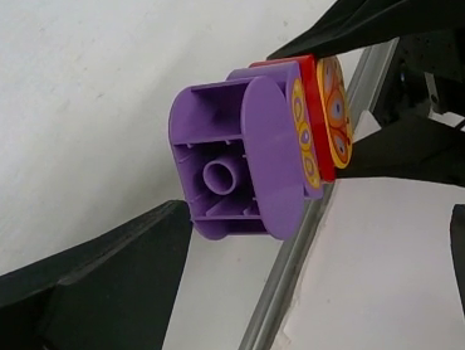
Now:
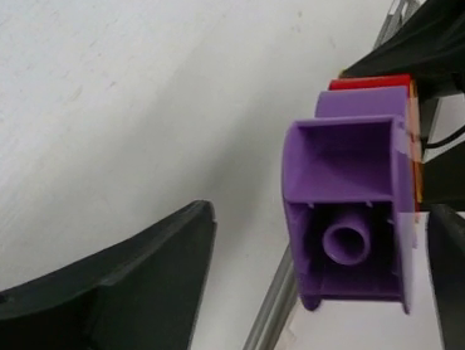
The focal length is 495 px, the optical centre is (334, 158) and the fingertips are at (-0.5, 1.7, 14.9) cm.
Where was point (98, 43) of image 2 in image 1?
[84, 57]
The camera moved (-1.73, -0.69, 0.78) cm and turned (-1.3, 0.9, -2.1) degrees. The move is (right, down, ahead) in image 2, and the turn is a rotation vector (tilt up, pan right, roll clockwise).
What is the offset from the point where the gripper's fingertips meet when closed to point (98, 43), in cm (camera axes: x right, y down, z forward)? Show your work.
In image 1: (84, 57)
Lens distortion: small
Without the rotation = (84, 57) rotated by (1.3, -0.9, 2.1) degrees = (77, 35)
Parallax in x = 77 - 98 = -21 px
Pixels from centre = 77 - 334 = -257 px
Depth = (focal length × move right - pixels from centre × move ahead) / parallax = (495 × (-1.73) - (-257) × 0.78) / (-21) = (-856.35 - (-200.46)) / (-21) = -655.89 / (-21) = 31.2 cm
Right of the camera = (x - centre x) × depth / focal length = (98 - 334) × 31.2 / 495 = -14.9 cm
Down from the camera = (y - centre y) × depth / focal length = (43 - 158) × 31.2 / 495 = -7.2 cm
From the fingertips = (right, down, depth) - fingertips = (-14.9, -7.2, 31.2) - (-0.5, 1.7, 14.9) = (-14.4, -8.9, 16.3) cm
If I closed now, would that point be between the fingertips? no
